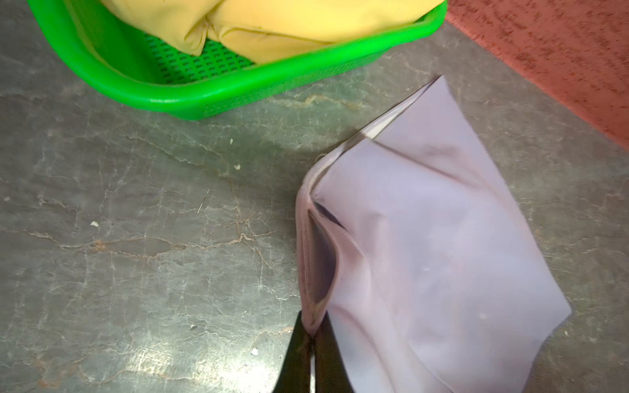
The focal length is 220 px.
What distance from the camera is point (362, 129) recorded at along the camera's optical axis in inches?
12.18

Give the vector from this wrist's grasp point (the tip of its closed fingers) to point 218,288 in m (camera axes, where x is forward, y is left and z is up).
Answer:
(0.129, 0.095, -0.039)

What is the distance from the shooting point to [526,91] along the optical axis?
45.0cm

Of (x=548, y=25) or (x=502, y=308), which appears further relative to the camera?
(x=548, y=25)

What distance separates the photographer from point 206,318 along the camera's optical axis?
8.54 inches

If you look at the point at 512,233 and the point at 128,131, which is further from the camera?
the point at 512,233

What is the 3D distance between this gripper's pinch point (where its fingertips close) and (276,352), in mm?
175

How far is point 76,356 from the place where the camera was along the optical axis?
0.184 m

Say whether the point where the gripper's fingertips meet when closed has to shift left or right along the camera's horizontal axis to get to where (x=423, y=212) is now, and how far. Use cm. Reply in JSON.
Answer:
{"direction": "right", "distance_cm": 15.5}

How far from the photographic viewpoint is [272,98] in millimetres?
276

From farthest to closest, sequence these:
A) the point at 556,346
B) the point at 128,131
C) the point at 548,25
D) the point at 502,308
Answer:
the point at 548,25
the point at 556,346
the point at 502,308
the point at 128,131

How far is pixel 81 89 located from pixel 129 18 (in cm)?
8.1

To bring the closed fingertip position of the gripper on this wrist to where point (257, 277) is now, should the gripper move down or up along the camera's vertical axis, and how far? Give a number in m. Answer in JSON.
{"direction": "down", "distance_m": 0.033}

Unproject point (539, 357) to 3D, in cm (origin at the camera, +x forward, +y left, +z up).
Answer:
(34.3, -35.3, -23.7)

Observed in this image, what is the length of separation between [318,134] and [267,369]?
0.837 ft

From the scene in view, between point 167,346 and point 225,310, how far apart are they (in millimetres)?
55

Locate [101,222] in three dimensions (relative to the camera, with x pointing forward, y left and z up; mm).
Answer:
(204, 195, -24)

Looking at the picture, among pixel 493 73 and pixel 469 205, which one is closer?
pixel 469 205

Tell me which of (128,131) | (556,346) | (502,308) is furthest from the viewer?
(556,346)

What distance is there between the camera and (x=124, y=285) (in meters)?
0.202

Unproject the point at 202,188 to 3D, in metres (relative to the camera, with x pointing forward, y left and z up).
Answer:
(0.235, 0.117, 0.007)

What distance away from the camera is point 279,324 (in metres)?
0.236

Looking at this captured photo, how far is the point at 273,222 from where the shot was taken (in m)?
0.252

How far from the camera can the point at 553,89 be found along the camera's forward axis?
48.7 centimetres

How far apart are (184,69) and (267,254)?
212 millimetres

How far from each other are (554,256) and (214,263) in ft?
1.838

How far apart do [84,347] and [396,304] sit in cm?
31.3
